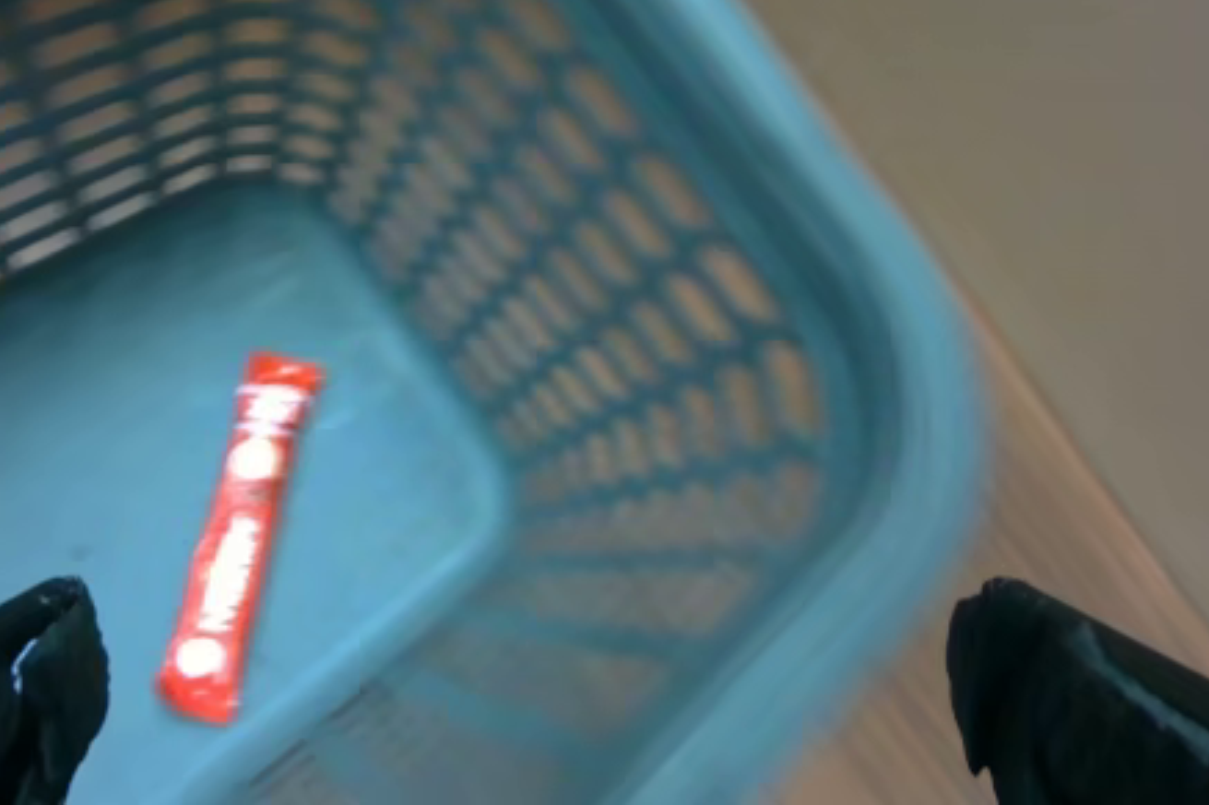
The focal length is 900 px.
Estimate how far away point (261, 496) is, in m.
0.393
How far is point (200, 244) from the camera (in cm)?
43.0
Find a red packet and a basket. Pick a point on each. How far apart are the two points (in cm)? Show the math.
Red packet: at (200, 668), depth ~ 36.6 cm
Basket: at (159, 89), depth ~ 35.0 cm
Difference across the image ~ 23.3 cm
Depth difference = 36.6 - 35.0 = 1.6 cm
Total distance = sqrt(difference across the image**2 + depth difference**2) = sqrt(23.3**2 + 1.6**2) = 23.4 cm
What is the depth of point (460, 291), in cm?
40.2
